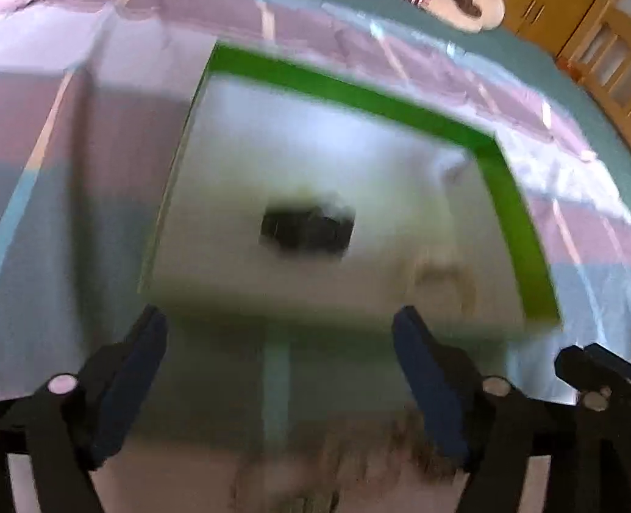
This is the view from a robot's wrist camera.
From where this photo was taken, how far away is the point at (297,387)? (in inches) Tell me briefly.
Looking through the camera, the point at (297,387) is about 9 inches away.
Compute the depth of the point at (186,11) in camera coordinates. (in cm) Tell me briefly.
Seen from the camera, the point at (186,11) lies at a depth of 38 centimetres.
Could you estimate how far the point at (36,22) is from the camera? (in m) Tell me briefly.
From the viewpoint of this photo, the point at (36,22) is 0.28 metres away.
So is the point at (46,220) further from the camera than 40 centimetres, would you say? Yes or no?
no
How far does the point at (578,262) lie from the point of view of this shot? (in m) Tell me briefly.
The camera is separated from the point at (578,262) by 0.41 metres.
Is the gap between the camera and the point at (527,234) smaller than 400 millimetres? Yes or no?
yes
